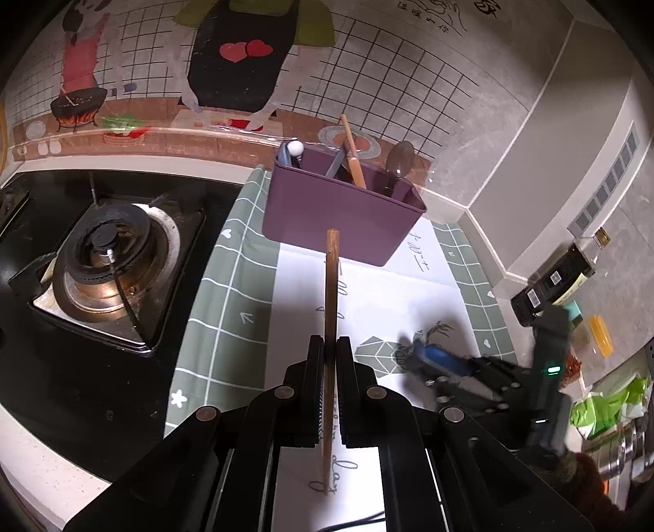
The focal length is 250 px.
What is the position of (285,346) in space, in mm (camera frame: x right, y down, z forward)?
(-42, 67, 237)

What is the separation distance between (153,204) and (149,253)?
0.184ft

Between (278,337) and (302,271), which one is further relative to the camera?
(302,271)

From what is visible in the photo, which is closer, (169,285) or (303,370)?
(303,370)

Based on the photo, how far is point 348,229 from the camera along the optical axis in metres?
0.30

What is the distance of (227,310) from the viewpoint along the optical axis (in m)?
0.23

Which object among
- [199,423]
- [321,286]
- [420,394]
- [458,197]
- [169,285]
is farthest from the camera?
[458,197]

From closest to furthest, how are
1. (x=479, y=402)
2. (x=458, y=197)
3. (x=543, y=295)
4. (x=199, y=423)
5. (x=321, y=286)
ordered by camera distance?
(x=199, y=423), (x=479, y=402), (x=321, y=286), (x=543, y=295), (x=458, y=197)

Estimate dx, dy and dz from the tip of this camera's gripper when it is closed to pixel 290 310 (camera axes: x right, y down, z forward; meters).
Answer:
(-0.040, 0.001, 0.134)

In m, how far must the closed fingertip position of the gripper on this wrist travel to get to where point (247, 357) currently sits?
0.12

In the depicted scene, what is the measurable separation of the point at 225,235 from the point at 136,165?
0.927ft

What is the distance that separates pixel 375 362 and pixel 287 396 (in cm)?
19.7

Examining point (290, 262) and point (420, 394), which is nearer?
point (420, 394)

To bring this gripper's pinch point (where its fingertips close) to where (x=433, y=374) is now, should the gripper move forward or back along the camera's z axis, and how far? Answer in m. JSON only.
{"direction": "forward", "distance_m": 0.082}

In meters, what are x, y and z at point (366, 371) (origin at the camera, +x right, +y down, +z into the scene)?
(0.015, 0.038, 0.095)

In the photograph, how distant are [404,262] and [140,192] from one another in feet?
1.40

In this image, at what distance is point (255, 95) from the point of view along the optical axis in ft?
1.06

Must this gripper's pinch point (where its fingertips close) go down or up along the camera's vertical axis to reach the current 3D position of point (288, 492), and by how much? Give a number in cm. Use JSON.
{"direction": "down", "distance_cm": 14.1}

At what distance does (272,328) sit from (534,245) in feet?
1.48

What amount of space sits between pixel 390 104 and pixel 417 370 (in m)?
0.41

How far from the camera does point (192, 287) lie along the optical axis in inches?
9.16

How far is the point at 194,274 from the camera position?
242 mm

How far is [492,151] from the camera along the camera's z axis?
39.6cm

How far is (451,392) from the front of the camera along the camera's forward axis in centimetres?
18.3

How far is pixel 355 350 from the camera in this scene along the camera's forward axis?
260mm

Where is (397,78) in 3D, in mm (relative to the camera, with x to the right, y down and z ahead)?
(114, -325, 307)

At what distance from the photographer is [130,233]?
20.9 cm
